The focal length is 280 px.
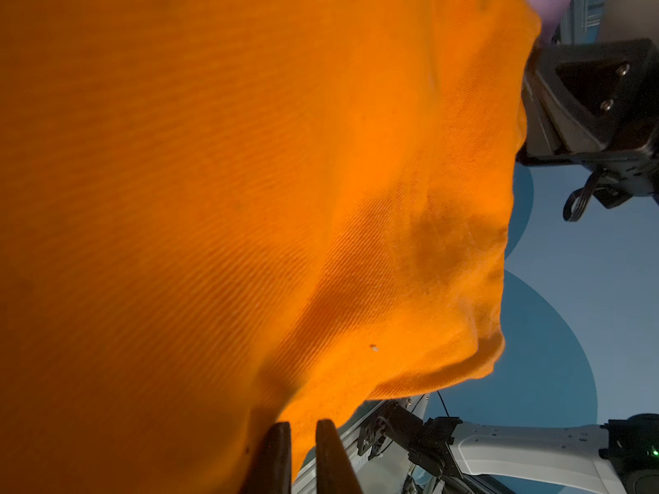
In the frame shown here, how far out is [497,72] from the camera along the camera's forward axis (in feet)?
0.503

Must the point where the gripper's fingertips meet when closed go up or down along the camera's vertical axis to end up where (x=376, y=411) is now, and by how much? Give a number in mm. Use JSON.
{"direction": "down", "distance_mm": 242}

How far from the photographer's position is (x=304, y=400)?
0.347 ft

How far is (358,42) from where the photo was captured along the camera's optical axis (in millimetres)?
63

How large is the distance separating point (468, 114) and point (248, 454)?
6.67 inches

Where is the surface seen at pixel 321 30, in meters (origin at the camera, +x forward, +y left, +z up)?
(0.055, 0.002, 0.040)

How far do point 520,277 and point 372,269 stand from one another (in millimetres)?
707

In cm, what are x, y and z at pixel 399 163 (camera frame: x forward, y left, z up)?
(9.8, -2.4, 2.7)

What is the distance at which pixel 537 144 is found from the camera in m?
0.200

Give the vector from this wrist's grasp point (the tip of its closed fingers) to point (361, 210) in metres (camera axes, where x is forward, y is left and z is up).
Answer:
(0.000, -0.018, 0.063)

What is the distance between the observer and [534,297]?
2.170 feet

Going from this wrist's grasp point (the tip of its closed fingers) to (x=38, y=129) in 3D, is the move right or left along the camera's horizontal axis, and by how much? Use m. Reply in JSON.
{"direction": "left", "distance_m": 0.037}

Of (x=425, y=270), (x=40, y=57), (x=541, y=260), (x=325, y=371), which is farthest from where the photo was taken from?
(x=541, y=260)

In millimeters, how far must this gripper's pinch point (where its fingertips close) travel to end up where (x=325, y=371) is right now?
17

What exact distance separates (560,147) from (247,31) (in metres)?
0.223

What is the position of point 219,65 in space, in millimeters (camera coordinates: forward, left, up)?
(46, 19, 29)

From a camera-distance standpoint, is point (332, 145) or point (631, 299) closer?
point (332, 145)

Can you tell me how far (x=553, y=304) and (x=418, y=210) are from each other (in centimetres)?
69.6

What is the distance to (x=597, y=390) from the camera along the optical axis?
61.7 centimetres

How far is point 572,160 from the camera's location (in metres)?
0.200

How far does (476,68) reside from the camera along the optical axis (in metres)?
0.143

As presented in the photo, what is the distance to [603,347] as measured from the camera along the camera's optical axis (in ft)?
1.994

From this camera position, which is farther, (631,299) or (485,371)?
(631,299)

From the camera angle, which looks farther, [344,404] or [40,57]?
[344,404]

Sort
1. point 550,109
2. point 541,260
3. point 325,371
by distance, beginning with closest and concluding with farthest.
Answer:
point 325,371 → point 550,109 → point 541,260

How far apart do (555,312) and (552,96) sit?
0.634 m

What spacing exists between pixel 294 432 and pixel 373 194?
0.087 metres
